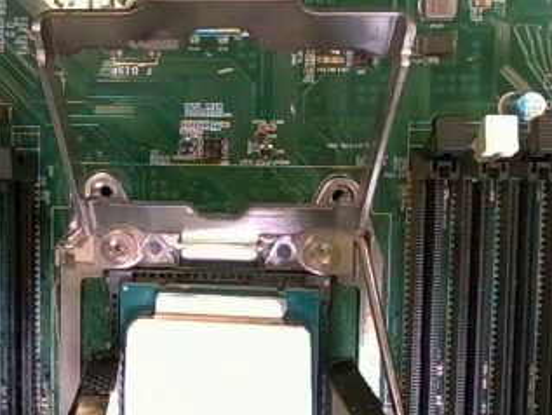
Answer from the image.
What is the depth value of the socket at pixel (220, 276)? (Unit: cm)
I'd estimate 16.1 centimetres.
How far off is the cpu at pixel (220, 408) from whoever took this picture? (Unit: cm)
Looks like 16.1 centimetres.
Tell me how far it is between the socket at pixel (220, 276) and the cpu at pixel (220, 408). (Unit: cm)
~3.1 centimetres
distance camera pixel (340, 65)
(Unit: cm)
16.3 centimetres.
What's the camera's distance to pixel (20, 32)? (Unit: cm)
Somewhere near 15.7 centimetres.
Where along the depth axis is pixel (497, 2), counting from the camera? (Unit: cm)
Depth: 16.5 centimetres.
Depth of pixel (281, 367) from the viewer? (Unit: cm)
That's 16.2 centimetres.
